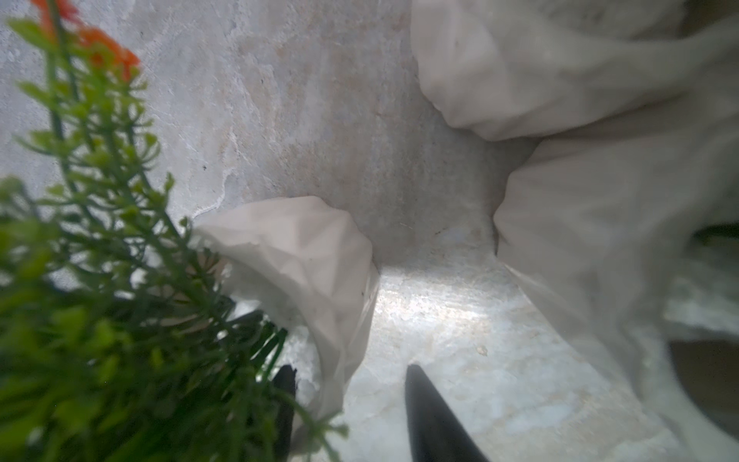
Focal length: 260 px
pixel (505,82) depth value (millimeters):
67
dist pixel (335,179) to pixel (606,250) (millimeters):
109
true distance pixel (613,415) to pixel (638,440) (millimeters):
18
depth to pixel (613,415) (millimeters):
137
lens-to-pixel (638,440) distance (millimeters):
137
